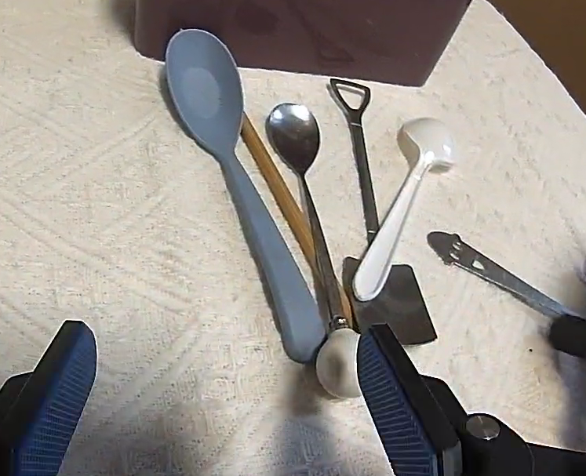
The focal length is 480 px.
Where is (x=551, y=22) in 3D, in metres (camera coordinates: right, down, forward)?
(0.382, -0.294, 0.572)

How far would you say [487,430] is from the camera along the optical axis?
3.13 inches

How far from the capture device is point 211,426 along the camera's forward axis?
0.138m

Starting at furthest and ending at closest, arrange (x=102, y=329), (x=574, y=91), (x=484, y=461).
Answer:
(x=574, y=91) → (x=102, y=329) → (x=484, y=461)

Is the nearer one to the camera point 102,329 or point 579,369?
point 102,329

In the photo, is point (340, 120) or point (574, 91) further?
point (574, 91)

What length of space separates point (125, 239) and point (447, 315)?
128 millimetres

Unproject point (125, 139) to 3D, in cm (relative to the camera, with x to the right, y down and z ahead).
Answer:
(-7.0, -4.1, 19.1)

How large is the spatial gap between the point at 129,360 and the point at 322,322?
66mm

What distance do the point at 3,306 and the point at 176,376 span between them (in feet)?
0.203

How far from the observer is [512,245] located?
8.80 inches

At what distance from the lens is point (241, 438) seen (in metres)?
0.139

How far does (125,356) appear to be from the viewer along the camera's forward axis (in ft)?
0.466

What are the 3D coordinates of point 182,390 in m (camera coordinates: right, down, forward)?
(-0.033, 0.048, 0.142)

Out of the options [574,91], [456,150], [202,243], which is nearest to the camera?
[202,243]

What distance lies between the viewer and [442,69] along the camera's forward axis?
11.96 inches

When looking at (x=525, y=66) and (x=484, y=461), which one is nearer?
(x=484, y=461)

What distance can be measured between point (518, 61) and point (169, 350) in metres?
0.362

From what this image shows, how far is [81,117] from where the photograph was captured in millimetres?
191

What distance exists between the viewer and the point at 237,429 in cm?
14.0

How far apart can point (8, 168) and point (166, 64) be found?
8.3 centimetres

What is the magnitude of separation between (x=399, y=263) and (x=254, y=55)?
12.9 centimetres

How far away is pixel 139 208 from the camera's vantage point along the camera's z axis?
6.85 inches
